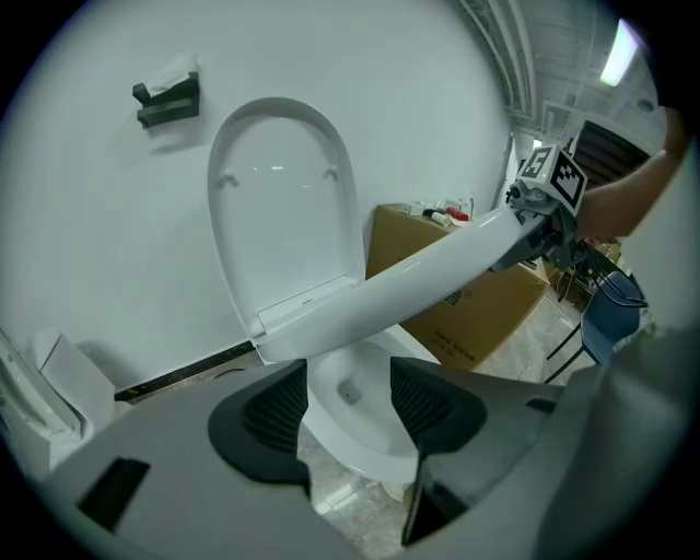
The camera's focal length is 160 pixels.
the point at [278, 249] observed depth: 396 millimeters.
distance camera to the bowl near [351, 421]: 457 millimeters.
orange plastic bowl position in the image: Not in this picture.
